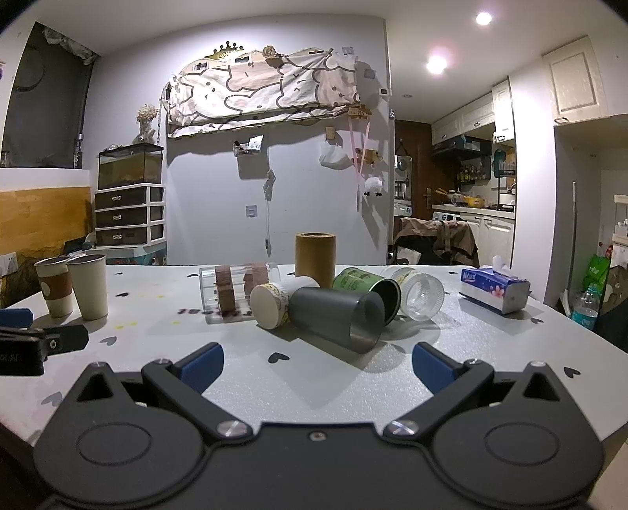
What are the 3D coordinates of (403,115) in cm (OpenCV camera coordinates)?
(98.7, -187.2, 303.2)

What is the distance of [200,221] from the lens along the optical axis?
1.390 metres

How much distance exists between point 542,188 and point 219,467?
209.0cm

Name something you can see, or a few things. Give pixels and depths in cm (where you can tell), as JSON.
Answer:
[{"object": "brown bamboo cylinder", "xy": [316, 259], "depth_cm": 49.1}, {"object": "green cup", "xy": [365, 285]}, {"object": "sleeved cup", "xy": [55, 286]}, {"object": "cream cup", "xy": [275, 300], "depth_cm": 39.4}, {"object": "grey cup", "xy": [338, 318], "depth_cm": 34.2}, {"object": "tissue box", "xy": [495, 288], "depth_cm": 45.5}]

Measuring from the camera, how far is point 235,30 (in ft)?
3.709

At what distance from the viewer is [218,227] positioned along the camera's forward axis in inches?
55.21

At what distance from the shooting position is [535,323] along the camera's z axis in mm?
399

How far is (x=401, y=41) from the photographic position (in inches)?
54.86

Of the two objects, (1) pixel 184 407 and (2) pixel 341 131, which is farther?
(2) pixel 341 131

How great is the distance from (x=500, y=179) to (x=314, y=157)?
7.342ft

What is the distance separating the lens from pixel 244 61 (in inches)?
46.32

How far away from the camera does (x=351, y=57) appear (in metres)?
1.172

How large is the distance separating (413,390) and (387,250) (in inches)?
48.00

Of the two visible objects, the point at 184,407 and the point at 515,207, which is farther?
the point at 515,207

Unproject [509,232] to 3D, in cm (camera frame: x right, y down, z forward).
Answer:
(142.6, -29.9, 186.0)

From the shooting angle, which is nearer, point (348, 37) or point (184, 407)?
point (184, 407)

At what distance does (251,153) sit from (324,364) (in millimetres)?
1242

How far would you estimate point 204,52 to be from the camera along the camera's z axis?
45.56 inches
